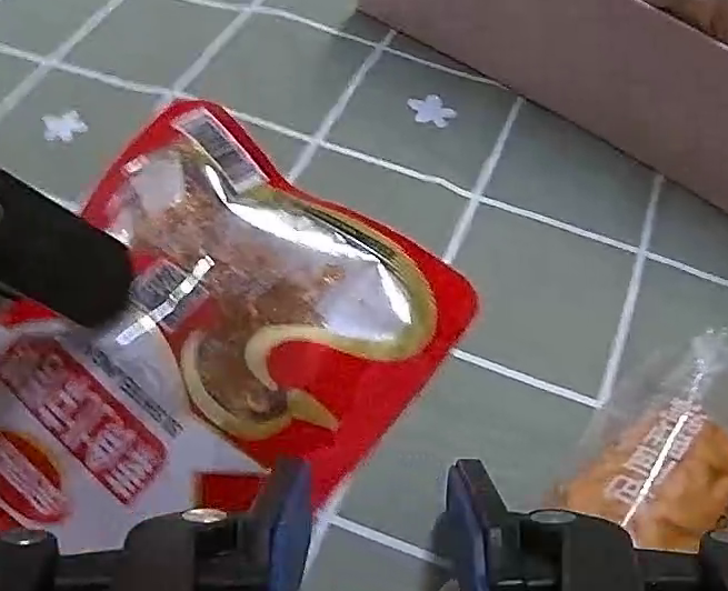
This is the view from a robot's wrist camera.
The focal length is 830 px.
The image puts the point at (x=295, y=429) at a depth of 7 in.
The image puts the pink box at (x=652, y=89) at a depth of 9 in.
The image puts the point at (x=319, y=280) at a depth of 7 in.
The image puts the point at (x=644, y=467) at a depth of 6 in.
The image puts the point at (x=65, y=407) at a depth of 7 in.
